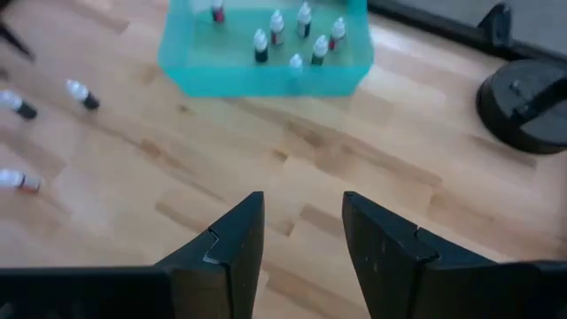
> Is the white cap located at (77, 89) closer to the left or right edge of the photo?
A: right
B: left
B
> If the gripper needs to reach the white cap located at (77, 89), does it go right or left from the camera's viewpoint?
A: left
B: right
A
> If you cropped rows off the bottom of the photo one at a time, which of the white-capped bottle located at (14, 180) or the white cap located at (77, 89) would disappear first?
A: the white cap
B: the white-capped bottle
B
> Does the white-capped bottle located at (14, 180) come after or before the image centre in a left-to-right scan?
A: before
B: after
A
